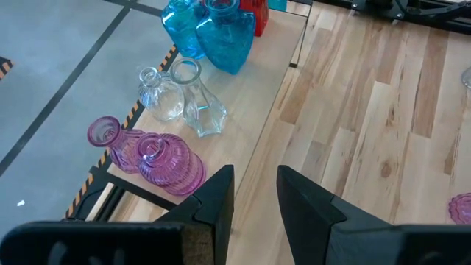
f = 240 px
(1) If a horizontal line sweeps up the photo from its bottom edge, which would it touch first, the ribbed pink vase at (x=171, y=165) or the large teal-blue vase at (x=226, y=26)?
Solution: the ribbed pink vase
(2) In a y-up frame laid over the photo, is the y component of the offset vector from the large teal-blue vase at (x=226, y=26) toward the ribbed pink vase at (x=171, y=165) negative or positive?
Solution: negative
(3) Would pushing the ribbed pink vase at (x=171, y=165) toward the gripper mean moving it leftward in the camera's view?
Solution: no
